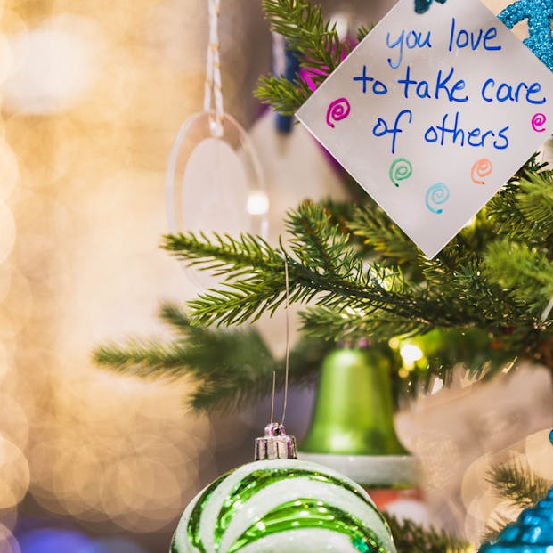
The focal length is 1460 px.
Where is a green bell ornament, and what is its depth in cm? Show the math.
Location: (362, 431)
Endpoints: (332, 351), (398, 517)
Size in pixels = √((398 - 332)² + (517 - 351)²) = 179 px
Physical size ≈ 8.0 cm
Distance from the camera = focal length · physical size / size in pixels = 1460 · 8.0 / 179 = 65.3 cm
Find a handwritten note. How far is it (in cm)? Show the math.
Location: (437, 113)
Endpoints: (347, 169), (532, 53)
Size in pixels = √((532 - 347)² + (169 - 53)²) = 218 px
Physical size ≈ 7.8 cm
Distance from the camera = focal length · physical size / size in pixels = 1460 · 7.8 / 218 = 52.2 cm
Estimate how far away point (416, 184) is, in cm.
52.1
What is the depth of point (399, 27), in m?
0.52
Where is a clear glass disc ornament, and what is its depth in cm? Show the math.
Location: (215, 182)
Endpoints: (205, 113), (209, 280)
Size in pixels = √((209 - 205)² + (280 - 113)²) = 167 px
Physical size ≈ 7.4 cm
Distance from the camera = focal length · physical size / size in pixels = 1460 · 7.4 / 167 = 64.7 cm
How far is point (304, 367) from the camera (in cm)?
70.4
